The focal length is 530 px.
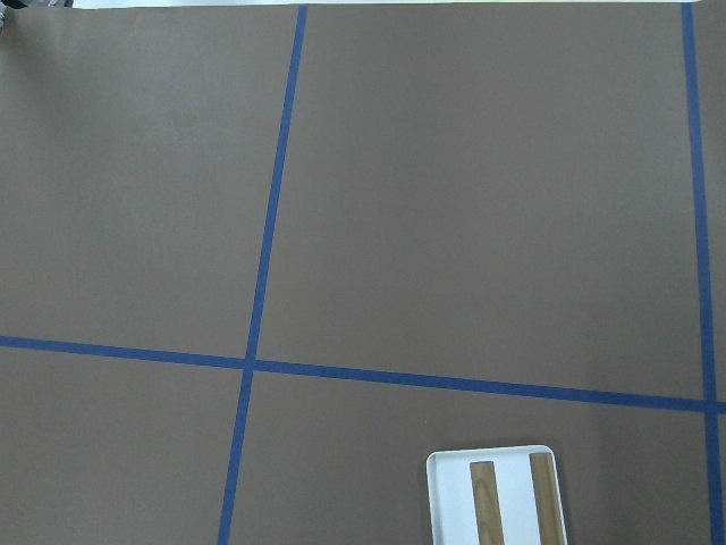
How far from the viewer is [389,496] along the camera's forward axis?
0.449 metres

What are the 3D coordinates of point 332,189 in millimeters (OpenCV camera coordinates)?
(-31, -86, 526)

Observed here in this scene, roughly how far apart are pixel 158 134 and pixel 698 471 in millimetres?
598

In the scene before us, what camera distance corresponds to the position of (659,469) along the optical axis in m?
0.428

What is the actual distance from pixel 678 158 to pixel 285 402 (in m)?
0.428

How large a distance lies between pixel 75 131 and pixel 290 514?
1.524ft

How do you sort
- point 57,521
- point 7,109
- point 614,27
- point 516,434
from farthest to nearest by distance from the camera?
1. point 7,109
2. point 614,27
3. point 57,521
4. point 516,434

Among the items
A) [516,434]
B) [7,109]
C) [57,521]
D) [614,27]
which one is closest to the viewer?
[516,434]

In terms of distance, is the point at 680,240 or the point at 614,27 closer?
the point at 680,240

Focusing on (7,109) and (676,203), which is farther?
(7,109)

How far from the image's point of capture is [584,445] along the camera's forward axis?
1.442 feet

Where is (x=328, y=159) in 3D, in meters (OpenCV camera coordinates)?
(-0.036, -0.118, 0.535)

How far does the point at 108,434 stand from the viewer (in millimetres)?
492

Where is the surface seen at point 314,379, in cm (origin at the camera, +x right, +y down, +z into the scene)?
(-4.5, 9.5, 48.1)

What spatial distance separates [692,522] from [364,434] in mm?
270

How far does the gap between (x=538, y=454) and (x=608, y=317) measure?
0.565ft

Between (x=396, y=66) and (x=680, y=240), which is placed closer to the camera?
(x=680, y=240)

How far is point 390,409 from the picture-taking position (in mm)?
467

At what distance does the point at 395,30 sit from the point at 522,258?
0.281 metres

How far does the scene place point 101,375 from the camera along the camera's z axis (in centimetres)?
50.8

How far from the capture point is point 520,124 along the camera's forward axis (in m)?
0.518

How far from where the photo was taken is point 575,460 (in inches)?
17.23

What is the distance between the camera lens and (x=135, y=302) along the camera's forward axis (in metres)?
0.522
